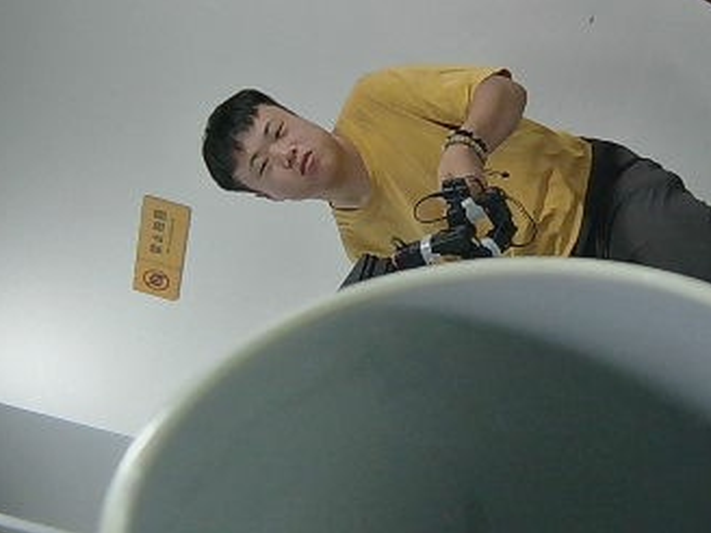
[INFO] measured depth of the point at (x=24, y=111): 277cm
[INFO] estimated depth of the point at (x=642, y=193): 177cm
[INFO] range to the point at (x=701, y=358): 12cm
